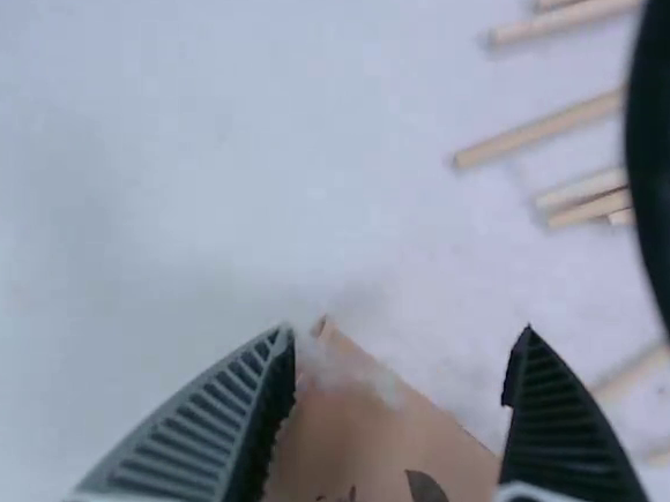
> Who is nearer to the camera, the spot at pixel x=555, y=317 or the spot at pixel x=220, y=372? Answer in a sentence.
Between the spot at pixel x=555, y=317 and the spot at pixel x=220, y=372, the one more in the foreground is the spot at pixel x=220, y=372.
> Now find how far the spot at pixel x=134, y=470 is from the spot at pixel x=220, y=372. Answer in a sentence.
The spot at pixel x=134, y=470 lies at a distance from the spot at pixel x=220, y=372 of about 2.7 cm.
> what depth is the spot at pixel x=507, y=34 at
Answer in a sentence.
Relative to the camera, the spot at pixel x=507, y=34 sits at a depth of 15.7 cm.
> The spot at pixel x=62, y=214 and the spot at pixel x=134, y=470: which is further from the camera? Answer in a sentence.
Between the spot at pixel x=62, y=214 and the spot at pixel x=134, y=470, the greater distance from the camera belongs to the spot at pixel x=62, y=214.
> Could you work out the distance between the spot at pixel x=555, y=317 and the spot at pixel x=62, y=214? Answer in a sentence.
The spot at pixel x=555, y=317 and the spot at pixel x=62, y=214 sit about 19.4 cm from each other.
